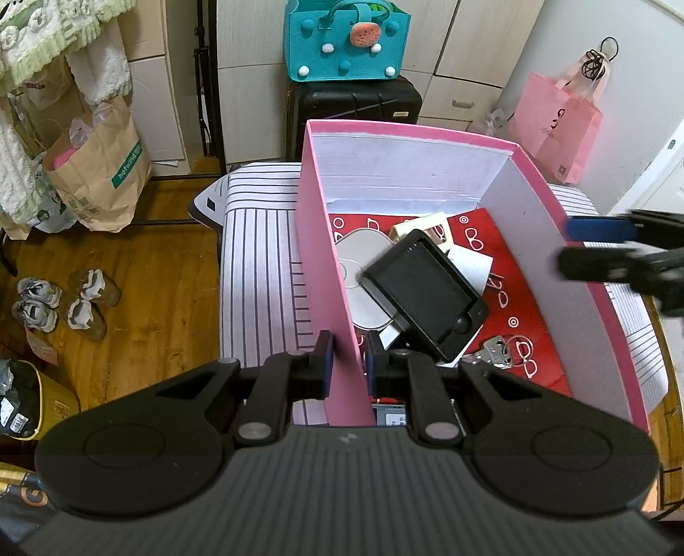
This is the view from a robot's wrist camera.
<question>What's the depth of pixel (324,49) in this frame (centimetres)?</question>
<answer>63.8 cm.</answer>
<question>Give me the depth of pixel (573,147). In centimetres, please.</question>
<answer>72.3 cm.</answer>
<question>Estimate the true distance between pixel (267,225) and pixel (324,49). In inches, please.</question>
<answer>23.0 in.</answer>
